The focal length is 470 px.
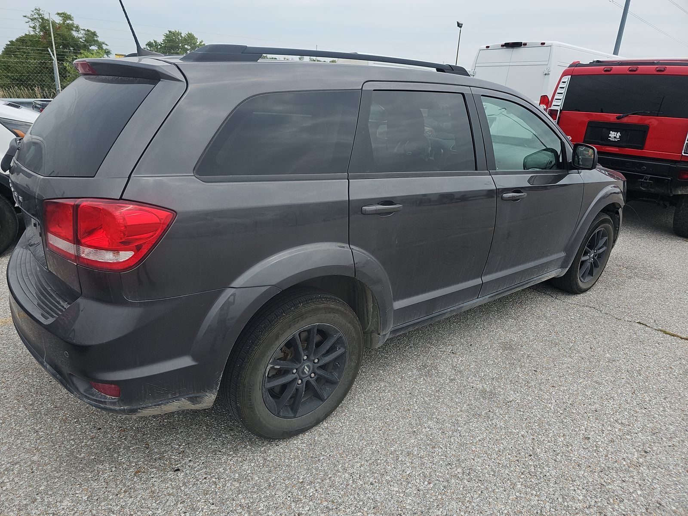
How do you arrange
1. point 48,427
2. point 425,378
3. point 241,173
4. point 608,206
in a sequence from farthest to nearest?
point 608,206 > point 425,378 > point 48,427 > point 241,173

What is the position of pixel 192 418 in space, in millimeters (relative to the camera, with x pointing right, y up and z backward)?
(-801, -849, -2465)

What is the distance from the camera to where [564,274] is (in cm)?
408

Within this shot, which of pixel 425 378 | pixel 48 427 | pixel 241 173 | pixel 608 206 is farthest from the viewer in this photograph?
pixel 608 206

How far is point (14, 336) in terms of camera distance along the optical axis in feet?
10.3

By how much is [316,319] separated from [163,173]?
93cm

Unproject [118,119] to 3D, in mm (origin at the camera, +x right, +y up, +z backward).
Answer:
(-869, 534, -1796)

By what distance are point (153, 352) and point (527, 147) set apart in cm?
277

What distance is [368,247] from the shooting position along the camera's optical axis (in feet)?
7.59

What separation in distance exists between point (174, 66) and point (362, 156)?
0.91 m

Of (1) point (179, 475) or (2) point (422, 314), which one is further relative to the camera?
(2) point (422, 314)

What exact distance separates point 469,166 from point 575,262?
6.16 ft

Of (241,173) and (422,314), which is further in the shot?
(422,314)

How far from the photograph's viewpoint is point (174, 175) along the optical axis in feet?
5.73

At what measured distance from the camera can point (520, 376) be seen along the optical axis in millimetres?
2971

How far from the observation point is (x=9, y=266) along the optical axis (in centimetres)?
231

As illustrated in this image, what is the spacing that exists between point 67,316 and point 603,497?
2.37m

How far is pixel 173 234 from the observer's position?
1.71 m

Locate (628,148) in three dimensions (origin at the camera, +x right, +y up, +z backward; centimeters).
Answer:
(391, 150, -641)

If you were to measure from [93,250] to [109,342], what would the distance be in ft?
1.12

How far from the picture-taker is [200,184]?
1.79m

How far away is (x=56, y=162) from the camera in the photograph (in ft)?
6.18
